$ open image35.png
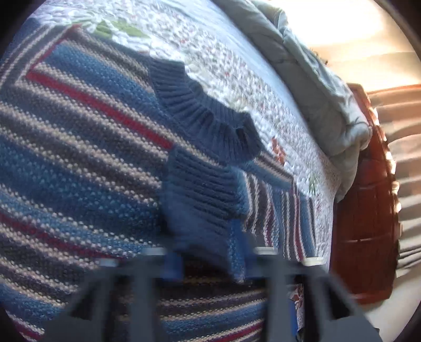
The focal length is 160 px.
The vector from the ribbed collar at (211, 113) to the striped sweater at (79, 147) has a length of 130 mm.
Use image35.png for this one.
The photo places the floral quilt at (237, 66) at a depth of 265 mm.
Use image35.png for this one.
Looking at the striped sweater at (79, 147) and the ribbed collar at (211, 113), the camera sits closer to the striped sweater.
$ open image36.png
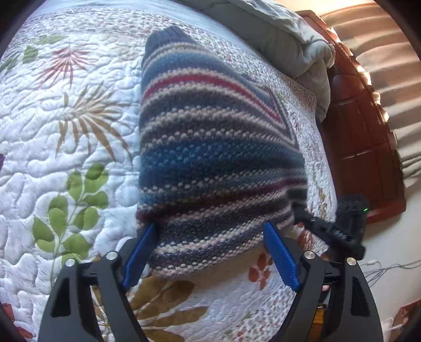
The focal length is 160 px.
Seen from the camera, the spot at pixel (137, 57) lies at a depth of 151 mm.
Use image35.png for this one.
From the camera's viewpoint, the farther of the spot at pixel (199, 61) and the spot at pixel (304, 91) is the spot at pixel (304, 91).
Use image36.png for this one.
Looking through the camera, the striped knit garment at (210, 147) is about 109 mm away.
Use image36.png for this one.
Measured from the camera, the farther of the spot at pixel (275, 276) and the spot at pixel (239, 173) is the spot at pixel (275, 276).
